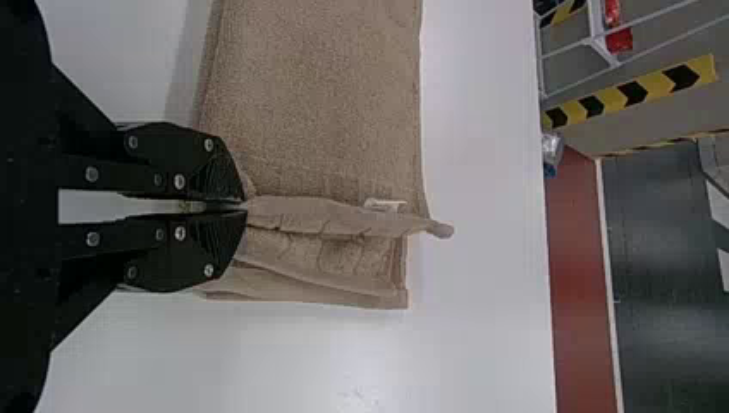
pixel x=698, y=19 depth from viewpoint: 1659mm
sensor-to-pixel x=251, y=200 distance: 223mm
distance camera to the small white label seen at x=384, y=205: 287mm
the small white label seen at x=384, y=205 ↔ pixel x=698, y=19 distance: 2167mm
range to pixel x=86, y=19: 204mm
